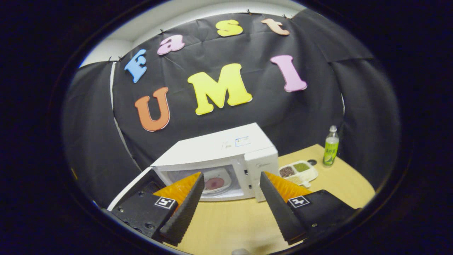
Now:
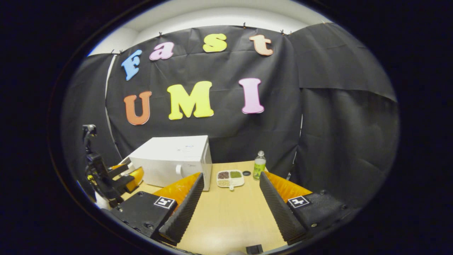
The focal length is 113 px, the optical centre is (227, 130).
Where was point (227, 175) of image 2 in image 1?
[291, 171]
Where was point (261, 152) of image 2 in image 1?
[333, 127]
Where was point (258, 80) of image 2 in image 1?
[290, 57]
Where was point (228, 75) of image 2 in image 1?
[256, 54]
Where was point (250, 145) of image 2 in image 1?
[300, 129]
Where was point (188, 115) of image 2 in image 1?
[221, 105]
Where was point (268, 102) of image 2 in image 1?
[307, 78]
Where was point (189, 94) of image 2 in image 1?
[216, 80]
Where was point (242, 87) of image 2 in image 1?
[276, 65]
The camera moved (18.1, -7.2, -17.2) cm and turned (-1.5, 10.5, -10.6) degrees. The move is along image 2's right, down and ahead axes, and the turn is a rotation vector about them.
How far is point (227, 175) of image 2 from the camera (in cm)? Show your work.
Same point in image 1: (291, 171)
Lens distortion: too large to triangulate
Estimated depth ≈ 64.1 cm
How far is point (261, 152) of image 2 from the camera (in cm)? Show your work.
Same point in image 1: (333, 127)
Lens distortion: too large to triangulate
Estimated depth ≈ 55.0 cm
